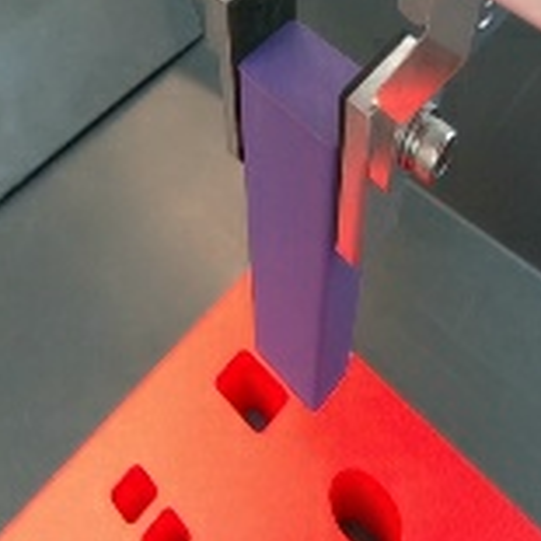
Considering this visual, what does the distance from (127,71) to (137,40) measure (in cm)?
2.6

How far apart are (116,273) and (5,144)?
13.6 cm

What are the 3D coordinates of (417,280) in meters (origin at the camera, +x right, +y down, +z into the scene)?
(0.102, 0.006, 0.376)

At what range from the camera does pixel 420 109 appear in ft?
0.36

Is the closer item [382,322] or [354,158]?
[354,158]

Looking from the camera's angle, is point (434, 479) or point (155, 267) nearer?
point (434, 479)

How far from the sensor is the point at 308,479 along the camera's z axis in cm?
26.0

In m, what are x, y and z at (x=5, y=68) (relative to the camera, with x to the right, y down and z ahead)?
(-0.215, -0.123, 0.446)

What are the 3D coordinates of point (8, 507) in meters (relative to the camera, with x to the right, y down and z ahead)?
(-0.152, 0.104, 0.314)

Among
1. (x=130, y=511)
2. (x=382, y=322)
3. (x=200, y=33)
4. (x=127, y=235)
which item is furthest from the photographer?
(x=200, y=33)

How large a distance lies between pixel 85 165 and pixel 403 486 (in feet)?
1.07

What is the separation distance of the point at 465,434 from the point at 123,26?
0.39 metres

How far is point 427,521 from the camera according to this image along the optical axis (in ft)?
0.81

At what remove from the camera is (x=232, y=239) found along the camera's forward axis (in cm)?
40.5

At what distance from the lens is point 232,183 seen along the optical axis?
1.425ft

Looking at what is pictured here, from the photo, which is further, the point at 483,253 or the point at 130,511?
the point at 483,253

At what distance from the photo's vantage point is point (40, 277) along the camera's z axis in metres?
0.40

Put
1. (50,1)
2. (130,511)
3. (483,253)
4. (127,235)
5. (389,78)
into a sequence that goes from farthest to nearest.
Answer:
(50,1), (127,235), (483,253), (130,511), (389,78)

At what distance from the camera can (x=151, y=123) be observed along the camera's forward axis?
0.47 m

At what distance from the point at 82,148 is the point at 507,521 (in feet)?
1.26

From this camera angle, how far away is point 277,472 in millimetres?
263

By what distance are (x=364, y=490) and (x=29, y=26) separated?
0.39 metres

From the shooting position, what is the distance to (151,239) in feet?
1.35
